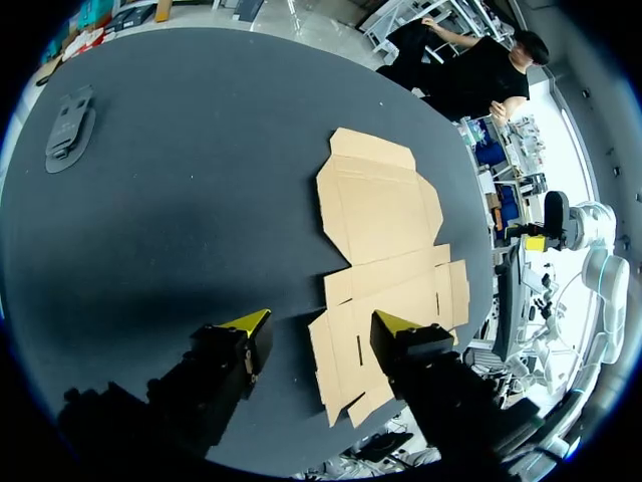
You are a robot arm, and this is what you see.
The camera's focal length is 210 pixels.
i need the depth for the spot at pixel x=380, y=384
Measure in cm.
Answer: Maybe 23.6 centimetres.
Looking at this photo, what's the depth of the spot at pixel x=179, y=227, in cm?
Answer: Somewhere near 15.3 centimetres.
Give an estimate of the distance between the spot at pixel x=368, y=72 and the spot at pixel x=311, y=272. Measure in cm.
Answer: Straight line: 42.1 centimetres.
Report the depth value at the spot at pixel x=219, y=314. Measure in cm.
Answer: Roughly 16.0 centimetres from the viewpoint.
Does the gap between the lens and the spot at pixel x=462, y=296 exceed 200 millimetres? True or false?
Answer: True.
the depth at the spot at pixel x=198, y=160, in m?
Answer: The spot at pixel x=198, y=160 sits about 0.168 metres away.
